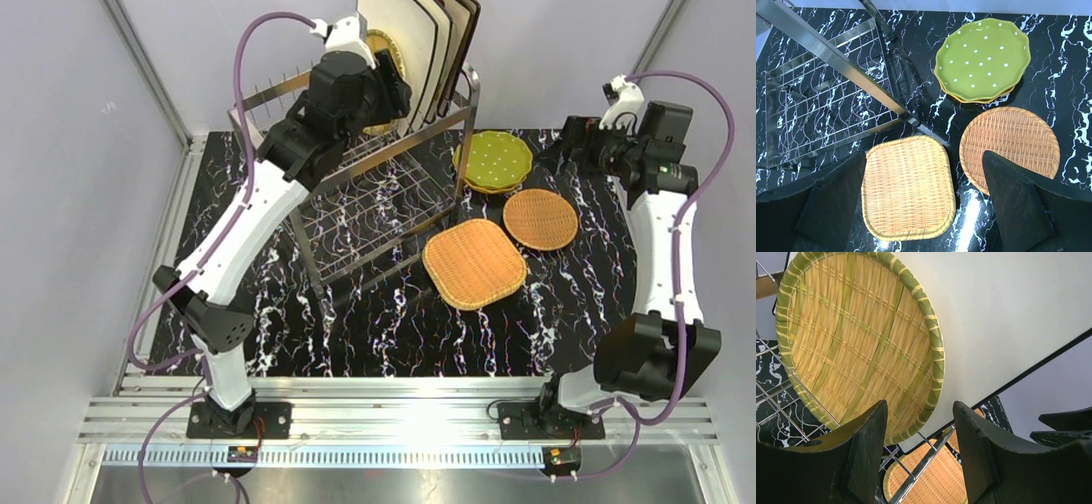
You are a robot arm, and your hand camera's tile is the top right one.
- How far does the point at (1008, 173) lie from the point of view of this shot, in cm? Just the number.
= 10.2
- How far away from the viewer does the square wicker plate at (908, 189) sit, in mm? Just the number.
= 431
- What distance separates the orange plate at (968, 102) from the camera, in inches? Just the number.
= 16.9
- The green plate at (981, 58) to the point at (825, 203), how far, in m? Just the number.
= 0.432
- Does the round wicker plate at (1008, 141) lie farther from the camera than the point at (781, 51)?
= no
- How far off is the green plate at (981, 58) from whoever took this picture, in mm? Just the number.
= 443
